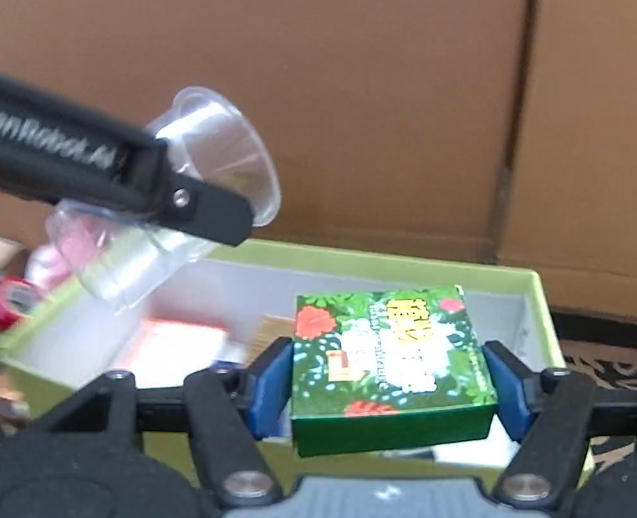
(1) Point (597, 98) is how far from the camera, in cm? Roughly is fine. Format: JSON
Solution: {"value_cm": 26}
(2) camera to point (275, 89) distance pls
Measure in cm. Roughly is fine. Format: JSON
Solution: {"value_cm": 30}
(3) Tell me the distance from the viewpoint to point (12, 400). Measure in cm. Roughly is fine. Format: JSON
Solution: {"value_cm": 25}
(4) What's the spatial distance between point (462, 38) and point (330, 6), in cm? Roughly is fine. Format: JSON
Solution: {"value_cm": 9}
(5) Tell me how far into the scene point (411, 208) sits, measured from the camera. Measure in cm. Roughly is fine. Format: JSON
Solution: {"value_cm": 33}
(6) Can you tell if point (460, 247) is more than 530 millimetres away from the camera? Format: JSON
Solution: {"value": false}
